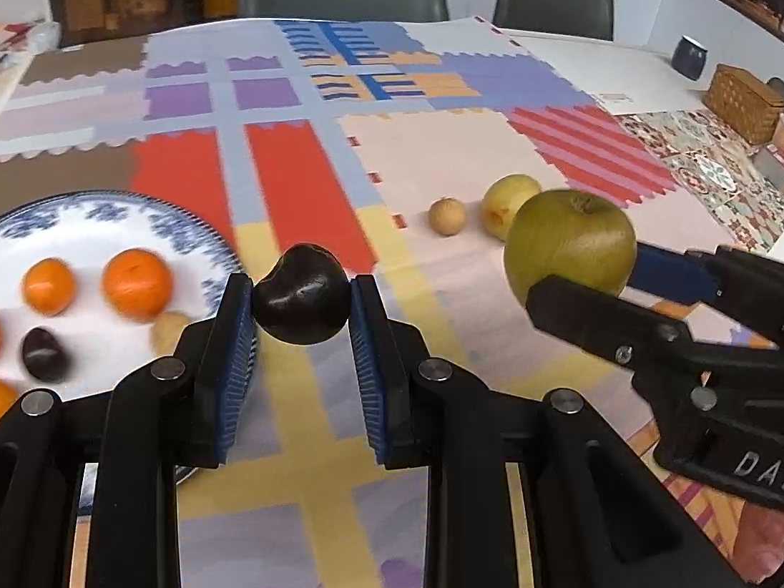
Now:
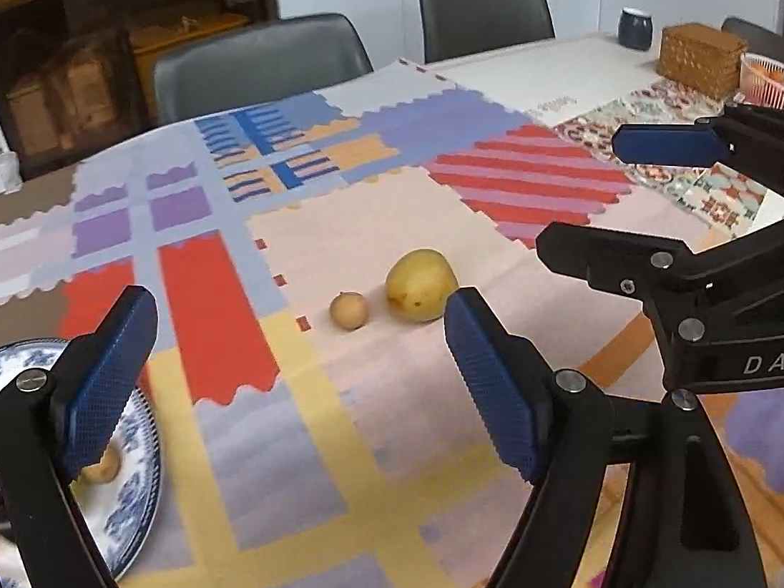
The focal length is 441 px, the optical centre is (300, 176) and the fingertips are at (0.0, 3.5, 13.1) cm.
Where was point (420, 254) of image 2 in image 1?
[521, 177]
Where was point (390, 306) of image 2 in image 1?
[484, 221]
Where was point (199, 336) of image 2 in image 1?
[292, 214]
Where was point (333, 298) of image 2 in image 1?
[433, 202]
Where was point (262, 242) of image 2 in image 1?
[354, 139]
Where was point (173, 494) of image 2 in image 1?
[264, 377]
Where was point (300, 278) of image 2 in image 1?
[394, 180]
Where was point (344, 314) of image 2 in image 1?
[444, 219]
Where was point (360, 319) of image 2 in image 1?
[457, 227]
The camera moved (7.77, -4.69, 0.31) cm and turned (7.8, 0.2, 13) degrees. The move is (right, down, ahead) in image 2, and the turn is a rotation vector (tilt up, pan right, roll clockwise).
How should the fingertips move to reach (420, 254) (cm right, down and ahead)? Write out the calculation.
Match in image 1: (521, 177)
Lens distortion: too large to triangulate
Depth by eye ≈ 27.8 cm
Right of the camera ≈ 7.9 cm
Down from the camera ≈ 5.1 cm
From the fingertips = (right, down, depth) - fingertips = (7.9, 5.1, 27.8) - (0.0, 3.5, 13.1) = (7.9, 1.6, 14.7) cm
Is that point where the fingertips would close? no
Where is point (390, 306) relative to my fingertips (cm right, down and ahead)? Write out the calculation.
Match in image 1: (484, 221)
Lens distortion: too large to triangulate
Depth by eye ≈ 28.0 cm
Right of the camera ≈ 6.0 cm
Down from the camera ≈ 8.7 cm
From the fingertips = (right, down, depth) - fingertips = (6.0, 8.7, 28.0) - (0.0, 3.5, 13.1) = (6.0, 5.2, 14.9) cm
Is that point where the fingertips would close? no
